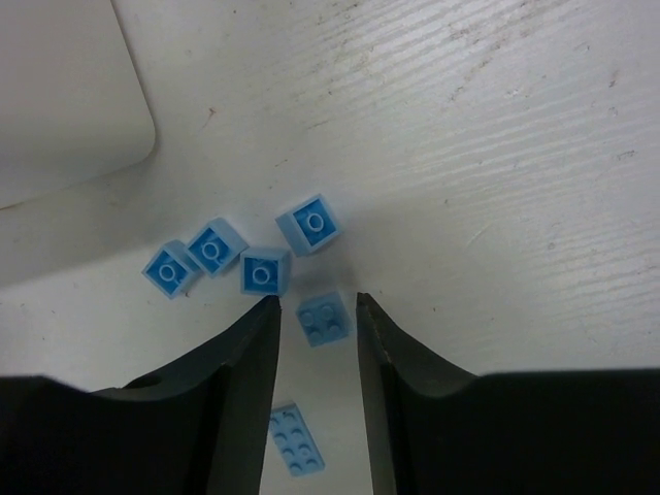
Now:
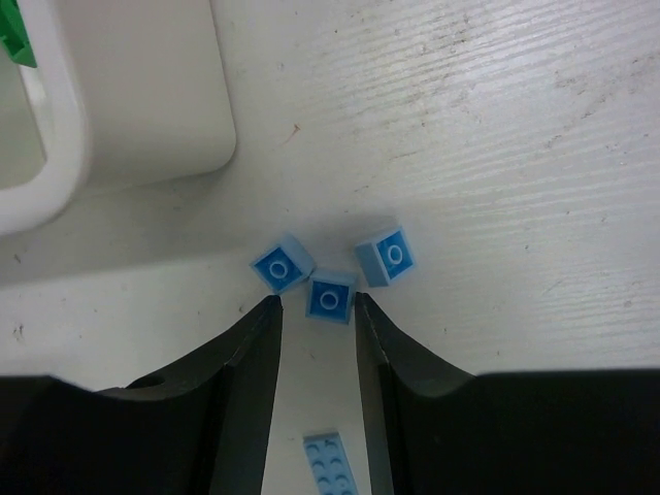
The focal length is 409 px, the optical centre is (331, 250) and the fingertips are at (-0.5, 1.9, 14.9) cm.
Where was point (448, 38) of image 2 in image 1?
[341, 5]
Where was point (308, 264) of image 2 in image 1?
[239, 242]
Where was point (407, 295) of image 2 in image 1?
[330, 260]
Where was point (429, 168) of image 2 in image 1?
[343, 135]
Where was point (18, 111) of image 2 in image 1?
out of view
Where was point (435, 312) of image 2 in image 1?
[362, 274]
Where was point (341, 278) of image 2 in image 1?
[271, 253]
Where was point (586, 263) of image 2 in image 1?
[504, 210]
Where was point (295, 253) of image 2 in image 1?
[225, 233]
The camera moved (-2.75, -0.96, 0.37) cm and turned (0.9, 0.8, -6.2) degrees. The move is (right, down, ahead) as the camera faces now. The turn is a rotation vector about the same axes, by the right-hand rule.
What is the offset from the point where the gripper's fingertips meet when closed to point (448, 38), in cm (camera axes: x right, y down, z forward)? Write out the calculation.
Same point in image 1: (341, 5)
Lens distortion: small
With the camera's turn undone = (341, 5) rotated by (-0.9, -0.8, 6.2) degrees = (361, 16)
Parallax in x = 361 − 448 = -87 px
Pixels from centre = 361 − 331 = 30 px
Depth = (focal length × move right − pixels from centre × move ahead) / parallax = (409 × (-2.75) − 30 × 0.37) / (-87) = (-1124.75 − 11.1) / (-87) = -1135.85 / (-87) = 13.1 cm
Right of the camera = (x − centre x) × depth / focal length = (448 − 331) × 13.1 / 409 = 3.7 cm
Down from the camera = (y − centre y) × depth / focal length = (38 − 250) × 13.1 / 409 = -6.8 cm
Offset = (right, down, depth) − fingertips = (3.7, -6.8, 13.1) − (-0.5, 1.9, 14.9) = (4.2, -8.7, -1.8) cm
Would the fingertips close on that exact spot? no
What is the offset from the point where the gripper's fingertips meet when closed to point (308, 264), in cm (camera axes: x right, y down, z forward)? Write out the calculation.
Same point in image 1: (239, 242)
Lens distortion: small
With the camera's turn undone = (239, 242) rotated by (-0.9, -0.8, 6.2) degrees = (234, 238)
Parallax in x = 234 − 308 = -74 px
Pixels from centre = 234 − 331 = -97 px
Depth = (focal length × move right − pixels from centre × move ahead) / parallax = (409 × (-2.75) − (-97) × 0.37) / (-74) = (-1124.75 − (-35.89)) / (-74) = -1088.86 / (-74) = 14.7 cm
Right of the camera = (x − centre x) × depth / focal length = (308 − 331) × 14.7 / 409 = -0.8 cm
Down from the camera = (y − centre y) × depth / focal length = (264 − 250) × 14.7 / 409 = 0.5 cm
Offset = (right, down, depth) − fingertips = (-0.8, 0.5, 14.7) − (-0.5, 1.9, 14.9) = (-0.3, -1.4, -0.2) cm
Would the fingertips close on that exact spot? maybe
